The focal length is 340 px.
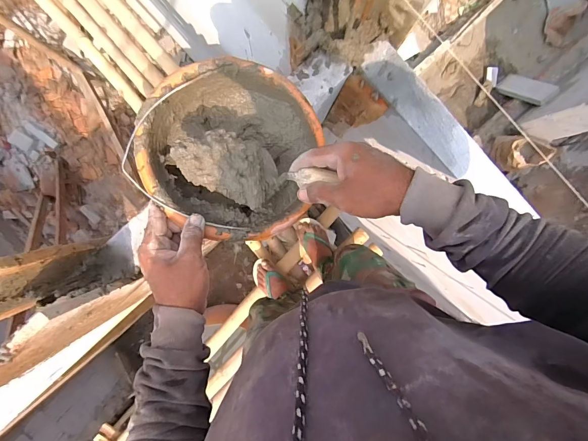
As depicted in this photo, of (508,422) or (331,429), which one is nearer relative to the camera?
(508,422)

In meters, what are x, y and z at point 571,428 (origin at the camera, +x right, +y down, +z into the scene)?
(0.149, 0.111, 0.184)

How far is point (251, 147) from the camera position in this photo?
453 mm

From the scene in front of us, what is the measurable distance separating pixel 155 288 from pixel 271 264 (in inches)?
40.74

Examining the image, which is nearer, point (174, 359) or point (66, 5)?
point (174, 359)

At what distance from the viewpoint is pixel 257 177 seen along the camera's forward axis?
444mm

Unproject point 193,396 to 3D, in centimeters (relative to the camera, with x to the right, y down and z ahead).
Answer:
(-11.6, 20.3, 39.5)

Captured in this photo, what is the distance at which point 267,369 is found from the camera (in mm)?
326

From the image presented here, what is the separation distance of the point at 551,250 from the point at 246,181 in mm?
333

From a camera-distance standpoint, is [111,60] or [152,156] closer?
[152,156]

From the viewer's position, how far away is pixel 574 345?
0.264 m

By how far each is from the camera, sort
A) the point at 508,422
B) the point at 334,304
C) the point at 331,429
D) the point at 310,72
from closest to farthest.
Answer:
the point at 508,422 → the point at 331,429 → the point at 334,304 → the point at 310,72

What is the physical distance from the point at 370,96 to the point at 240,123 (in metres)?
0.291

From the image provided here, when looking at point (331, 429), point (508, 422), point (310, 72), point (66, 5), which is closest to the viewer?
point (508, 422)

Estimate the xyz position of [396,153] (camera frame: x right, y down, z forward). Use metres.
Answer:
(0.249, -0.161, 0.830)

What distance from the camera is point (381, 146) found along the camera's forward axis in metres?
0.886

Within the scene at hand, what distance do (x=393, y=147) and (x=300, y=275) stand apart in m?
0.802

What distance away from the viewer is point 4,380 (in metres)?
0.445

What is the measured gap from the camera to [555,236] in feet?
1.071

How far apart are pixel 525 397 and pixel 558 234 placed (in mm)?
189

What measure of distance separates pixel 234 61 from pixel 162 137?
5.86 inches

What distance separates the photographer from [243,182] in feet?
1.426

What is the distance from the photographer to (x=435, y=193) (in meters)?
0.338
